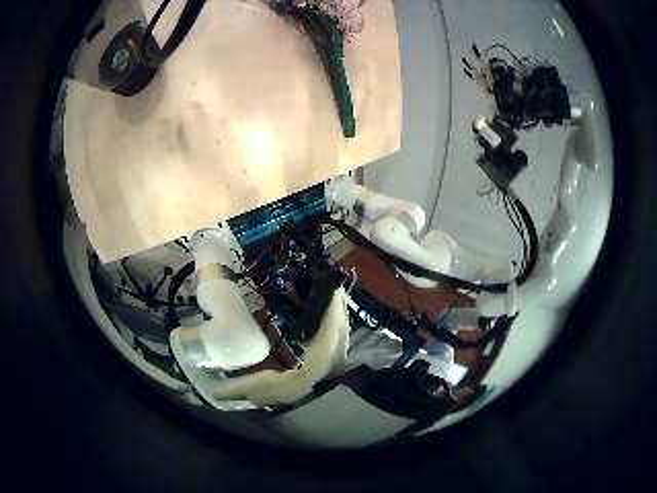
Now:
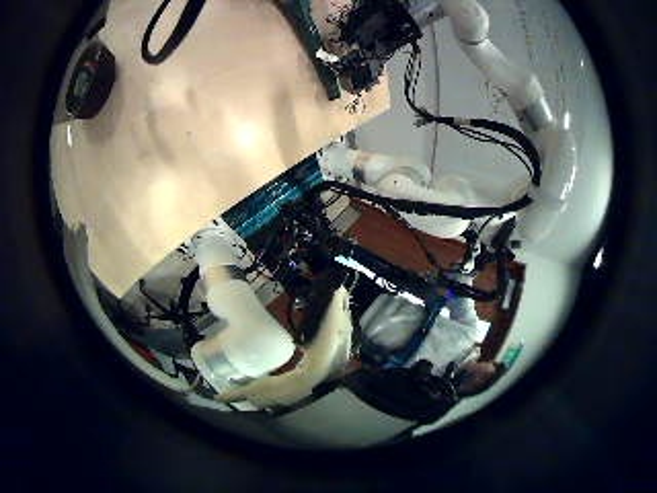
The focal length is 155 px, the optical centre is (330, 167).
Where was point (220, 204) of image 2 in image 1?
[229, 210]
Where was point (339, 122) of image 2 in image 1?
[350, 158]
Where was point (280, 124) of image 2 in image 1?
[297, 151]
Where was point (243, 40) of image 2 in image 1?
[279, 71]
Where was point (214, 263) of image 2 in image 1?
[211, 261]
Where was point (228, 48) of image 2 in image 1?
[265, 75]
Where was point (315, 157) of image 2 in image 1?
[322, 185]
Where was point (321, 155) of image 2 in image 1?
[328, 184]
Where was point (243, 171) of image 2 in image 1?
[256, 185]
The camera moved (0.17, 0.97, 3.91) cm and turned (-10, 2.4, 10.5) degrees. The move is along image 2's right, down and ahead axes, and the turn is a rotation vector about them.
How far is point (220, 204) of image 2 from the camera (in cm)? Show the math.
Same point in image 1: (229, 210)
Lens distortion: too large to triangulate
Depth ~ 27.9 cm
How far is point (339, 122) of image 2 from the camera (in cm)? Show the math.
Same point in image 1: (350, 158)
Lens distortion: small
Without the rotation = (350, 158) rotated by (10, -2.4, -10.5) degrees = (339, 128)
Disparity in y = 128 - 122 = 6 px, too small to triangulate
Depth ~ 47.6 cm
